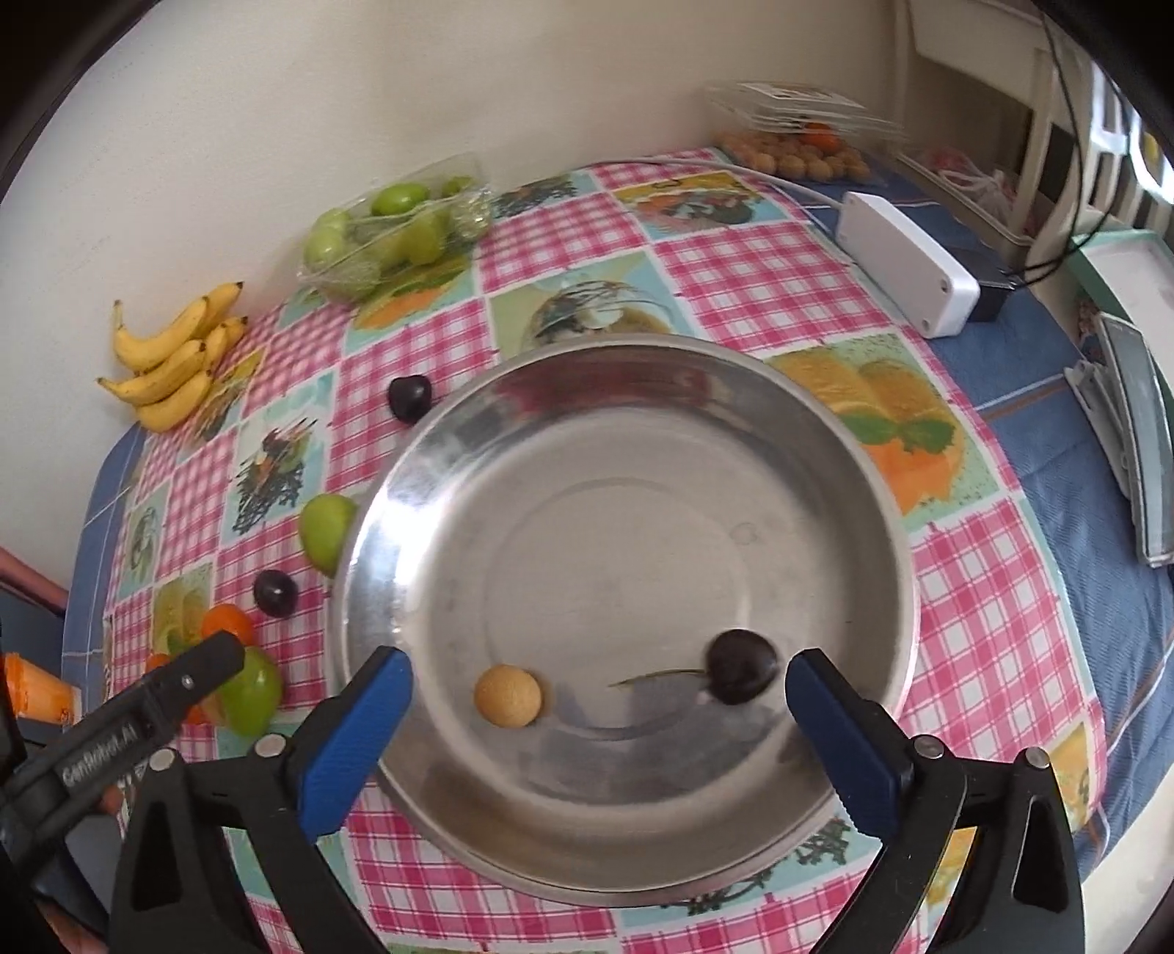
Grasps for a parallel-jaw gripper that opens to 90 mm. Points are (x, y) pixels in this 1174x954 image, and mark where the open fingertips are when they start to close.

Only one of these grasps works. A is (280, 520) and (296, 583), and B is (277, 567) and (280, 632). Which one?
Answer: B

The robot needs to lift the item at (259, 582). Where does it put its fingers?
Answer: [[267, 561], [298, 639]]

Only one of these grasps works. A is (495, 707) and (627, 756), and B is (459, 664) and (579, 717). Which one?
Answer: B

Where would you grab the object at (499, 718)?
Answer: [[509, 751], [518, 640]]

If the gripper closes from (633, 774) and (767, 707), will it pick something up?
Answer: No

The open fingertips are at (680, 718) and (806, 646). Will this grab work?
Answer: Yes

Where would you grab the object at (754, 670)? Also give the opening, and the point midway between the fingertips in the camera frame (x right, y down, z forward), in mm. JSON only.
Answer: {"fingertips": [[702, 614], [773, 717]], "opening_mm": 50, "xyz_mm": [54, 56, 159]}

